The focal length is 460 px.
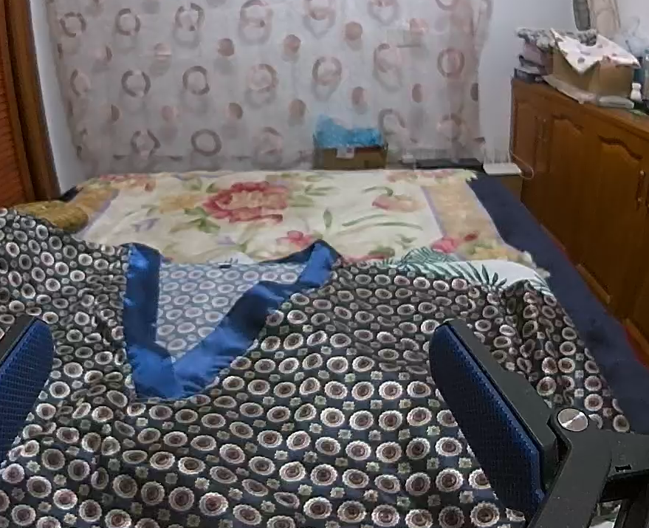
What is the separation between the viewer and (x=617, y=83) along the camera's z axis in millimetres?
1405

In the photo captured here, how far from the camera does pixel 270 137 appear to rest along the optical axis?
2196mm

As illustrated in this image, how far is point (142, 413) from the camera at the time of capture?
0.29 metres

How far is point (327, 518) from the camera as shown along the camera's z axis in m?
0.23

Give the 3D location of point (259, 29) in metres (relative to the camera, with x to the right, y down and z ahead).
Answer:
(-0.284, -1.110, 1.942)

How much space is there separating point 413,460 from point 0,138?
1.43 meters

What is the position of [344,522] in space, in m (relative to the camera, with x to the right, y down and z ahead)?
(0.017, 0.148, 0.230)

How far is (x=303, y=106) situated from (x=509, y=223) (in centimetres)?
130.8

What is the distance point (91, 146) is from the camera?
7.122 ft

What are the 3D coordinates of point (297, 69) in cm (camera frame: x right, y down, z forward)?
(-11.0, -92.8, 204.8)

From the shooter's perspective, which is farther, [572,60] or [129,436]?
[572,60]

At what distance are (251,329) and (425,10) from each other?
2.05 metres

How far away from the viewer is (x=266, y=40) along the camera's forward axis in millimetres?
1969

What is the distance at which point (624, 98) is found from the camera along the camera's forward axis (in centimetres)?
139.9

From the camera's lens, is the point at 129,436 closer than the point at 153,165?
Yes

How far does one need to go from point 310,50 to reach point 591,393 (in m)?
2.06

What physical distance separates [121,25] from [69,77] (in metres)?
0.42

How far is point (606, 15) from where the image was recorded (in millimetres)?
1569

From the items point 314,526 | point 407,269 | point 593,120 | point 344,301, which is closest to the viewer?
point 314,526

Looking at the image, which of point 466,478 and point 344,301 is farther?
point 344,301

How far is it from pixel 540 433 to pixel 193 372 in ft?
0.98

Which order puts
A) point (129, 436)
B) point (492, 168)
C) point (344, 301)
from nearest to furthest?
point (129, 436), point (344, 301), point (492, 168)

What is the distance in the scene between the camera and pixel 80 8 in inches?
70.94
